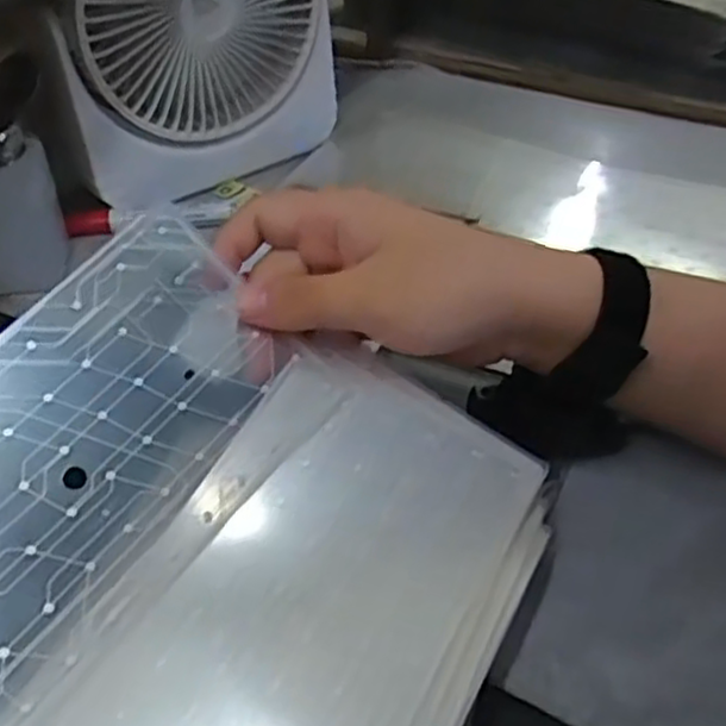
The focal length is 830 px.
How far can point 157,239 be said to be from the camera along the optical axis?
0.34 meters

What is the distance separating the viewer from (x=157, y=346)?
333 millimetres

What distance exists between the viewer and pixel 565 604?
340mm

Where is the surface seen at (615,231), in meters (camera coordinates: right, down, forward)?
(0.168, -0.088, 0.552)

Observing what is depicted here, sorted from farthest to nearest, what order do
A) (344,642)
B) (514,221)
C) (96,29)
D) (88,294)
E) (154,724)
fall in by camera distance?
(514,221), (96,29), (88,294), (344,642), (154,724)

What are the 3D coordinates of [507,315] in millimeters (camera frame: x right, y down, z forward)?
(58, -19, 332)

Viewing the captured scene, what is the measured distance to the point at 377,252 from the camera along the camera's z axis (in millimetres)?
325

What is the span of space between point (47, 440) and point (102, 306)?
56 millimetres

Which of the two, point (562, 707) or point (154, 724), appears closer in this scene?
point (154, 724)

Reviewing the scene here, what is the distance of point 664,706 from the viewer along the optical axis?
0.32 meters

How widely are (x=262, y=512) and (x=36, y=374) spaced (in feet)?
0.33

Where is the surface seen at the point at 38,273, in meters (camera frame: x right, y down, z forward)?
(-0.197, -0.055, 0.503)

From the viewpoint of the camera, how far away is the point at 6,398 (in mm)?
311

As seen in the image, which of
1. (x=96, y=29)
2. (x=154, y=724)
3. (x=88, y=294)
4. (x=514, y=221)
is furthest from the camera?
(x=514, y=221)

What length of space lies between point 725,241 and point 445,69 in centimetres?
34.1

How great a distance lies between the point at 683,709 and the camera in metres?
0.32

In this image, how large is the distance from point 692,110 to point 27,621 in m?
0.66

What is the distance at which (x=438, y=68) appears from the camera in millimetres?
761

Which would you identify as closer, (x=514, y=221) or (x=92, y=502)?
(x=92, y=502)

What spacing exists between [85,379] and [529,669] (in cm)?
20.4

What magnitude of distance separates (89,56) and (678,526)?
0.41 metres

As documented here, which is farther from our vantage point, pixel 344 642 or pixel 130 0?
pixel 130 0

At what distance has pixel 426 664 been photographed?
295mm
